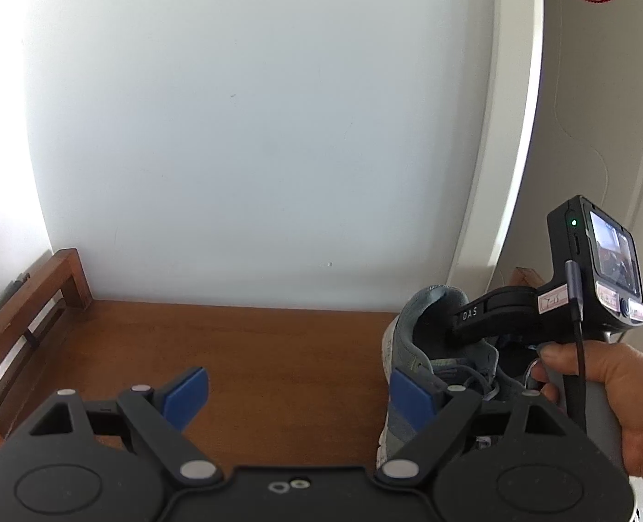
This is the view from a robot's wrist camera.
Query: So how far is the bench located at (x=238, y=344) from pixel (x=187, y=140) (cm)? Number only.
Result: 25.6
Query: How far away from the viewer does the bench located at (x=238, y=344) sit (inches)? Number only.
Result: 15.8
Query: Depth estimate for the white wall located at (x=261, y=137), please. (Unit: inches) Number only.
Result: 14.7
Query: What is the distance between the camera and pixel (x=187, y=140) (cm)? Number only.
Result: 36.7
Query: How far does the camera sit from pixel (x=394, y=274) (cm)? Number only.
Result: 47.1
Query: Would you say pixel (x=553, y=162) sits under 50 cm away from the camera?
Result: nope
